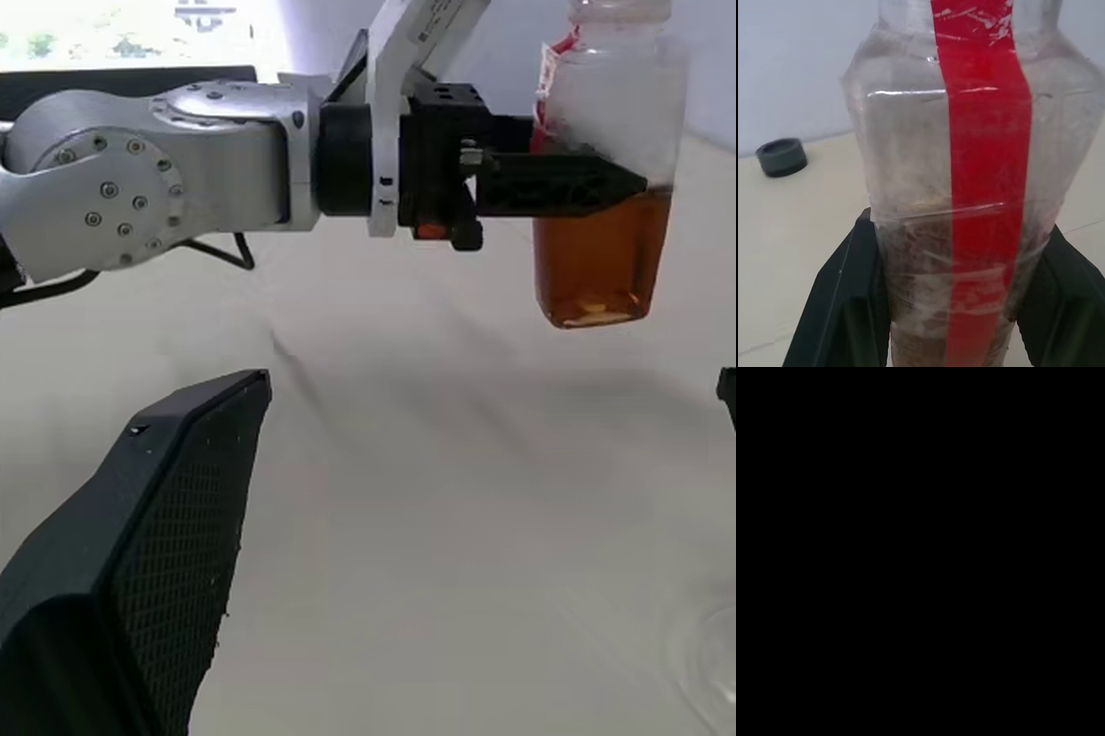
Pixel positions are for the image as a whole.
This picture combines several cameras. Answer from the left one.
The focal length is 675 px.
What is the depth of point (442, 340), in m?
0.415
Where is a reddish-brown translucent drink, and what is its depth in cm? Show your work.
Pixel: (601, 257)
Edges: (534, 266), (660, 254)
Size in pixels = sqrt((660 - 534)^2 + (266 - 254)^2) = 127 px
Physical size: about 5.4 cm
Depth = focal length * physical size / size in pixels = 675 * 5.4 / 127 = 28.7 cm
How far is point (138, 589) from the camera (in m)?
0.061
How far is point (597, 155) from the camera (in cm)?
25.5
